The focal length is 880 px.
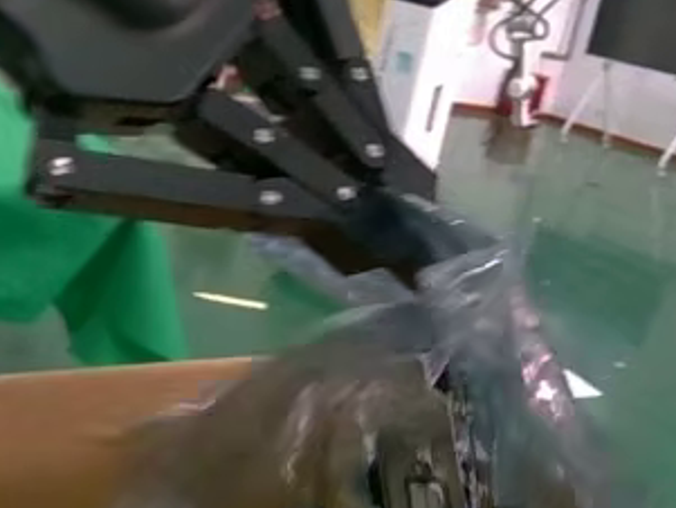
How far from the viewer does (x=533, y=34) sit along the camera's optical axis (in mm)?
3199

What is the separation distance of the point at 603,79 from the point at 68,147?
7520 millimetres

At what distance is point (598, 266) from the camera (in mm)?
4286

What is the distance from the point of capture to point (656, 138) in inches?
273.68

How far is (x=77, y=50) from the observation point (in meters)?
0.202

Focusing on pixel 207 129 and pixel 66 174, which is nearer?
pixel 66 174

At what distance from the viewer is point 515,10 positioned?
319.3 centimetres

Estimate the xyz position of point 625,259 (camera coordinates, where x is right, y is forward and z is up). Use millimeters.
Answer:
(1491, 4531, -28)

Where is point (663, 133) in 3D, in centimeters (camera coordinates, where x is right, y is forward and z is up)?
(260.9, 692.8, 96.3)

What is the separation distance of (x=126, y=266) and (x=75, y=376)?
0.964m

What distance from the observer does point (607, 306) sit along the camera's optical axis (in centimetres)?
375.2

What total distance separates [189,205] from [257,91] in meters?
0.047

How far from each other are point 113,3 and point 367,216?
0.082 m

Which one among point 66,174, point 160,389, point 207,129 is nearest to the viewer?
point 66,174

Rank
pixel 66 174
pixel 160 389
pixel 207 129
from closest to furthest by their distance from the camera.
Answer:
1. pixel 66 174
2. pixel 207 129
3. pixel 160 389

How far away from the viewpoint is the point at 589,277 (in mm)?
4096

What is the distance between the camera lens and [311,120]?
23.9 cm

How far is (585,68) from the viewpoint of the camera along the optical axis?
285.60 inches

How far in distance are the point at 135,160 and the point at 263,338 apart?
259.0 cm

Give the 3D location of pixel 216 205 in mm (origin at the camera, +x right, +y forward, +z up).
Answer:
(-29, 215, 12)

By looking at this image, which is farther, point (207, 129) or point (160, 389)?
point (160, 389)

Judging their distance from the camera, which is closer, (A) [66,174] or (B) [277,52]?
(A) [66,174]
